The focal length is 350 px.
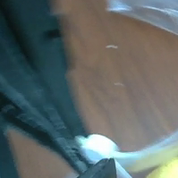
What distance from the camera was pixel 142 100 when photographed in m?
0.58

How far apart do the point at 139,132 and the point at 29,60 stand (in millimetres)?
382

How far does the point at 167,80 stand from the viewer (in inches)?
23.25

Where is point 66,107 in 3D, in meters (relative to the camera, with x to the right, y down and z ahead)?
(-0.011, 0.010, 0.190)

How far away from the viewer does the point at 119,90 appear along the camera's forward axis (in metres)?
0.60

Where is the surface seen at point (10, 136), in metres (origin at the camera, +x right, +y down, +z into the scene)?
(-0.121, 0.076, 0.592)

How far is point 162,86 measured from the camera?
1.924 ft

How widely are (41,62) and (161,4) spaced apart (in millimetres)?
515

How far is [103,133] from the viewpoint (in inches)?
21.95

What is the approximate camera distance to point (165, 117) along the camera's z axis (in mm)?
549

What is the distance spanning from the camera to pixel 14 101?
18.5cm

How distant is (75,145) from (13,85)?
4.3 cm

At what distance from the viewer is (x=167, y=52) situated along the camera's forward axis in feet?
2.06

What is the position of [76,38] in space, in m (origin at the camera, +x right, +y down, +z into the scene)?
(-0.020, -0.093, 0.692)

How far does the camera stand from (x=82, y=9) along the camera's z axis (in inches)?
29.01
